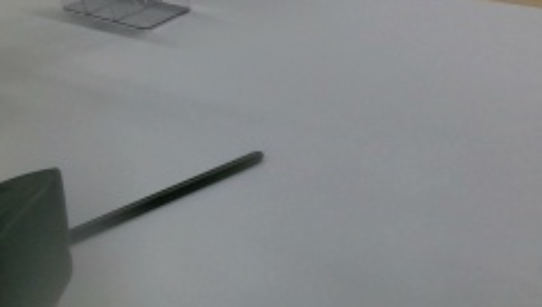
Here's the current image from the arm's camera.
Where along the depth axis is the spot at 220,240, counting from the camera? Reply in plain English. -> The distance between the lens and the spot at 220,240 is 213 millimetres.
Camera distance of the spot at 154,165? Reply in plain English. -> From the viewpoint of this photo, the spot at 154,165 is 261 millimetres away.
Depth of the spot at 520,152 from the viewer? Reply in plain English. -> The distance between the lens and the spot at 520,152 is 248 millimetres.
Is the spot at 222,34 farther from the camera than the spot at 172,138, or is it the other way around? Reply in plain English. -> Comparing how far the spot at 222,34 and the spot at 172,138 are from the camera, the farther is the spot at 222,34.
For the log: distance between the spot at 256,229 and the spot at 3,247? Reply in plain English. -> Measured in 3D, the distance from the spot at 256,229 to the spot at 3,247 is 156 millimetres.
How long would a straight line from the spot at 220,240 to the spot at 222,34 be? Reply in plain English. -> The distance from the spot at 220,240 to the spot at 222,34 is 231 millimetres.
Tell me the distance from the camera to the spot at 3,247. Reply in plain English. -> The spot at 3,247 lies at roughly 65 millimetres from the camera.
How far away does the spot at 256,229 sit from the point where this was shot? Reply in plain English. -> The estimated depth of the spot at 256,229 from the camera is 217 millimetres.
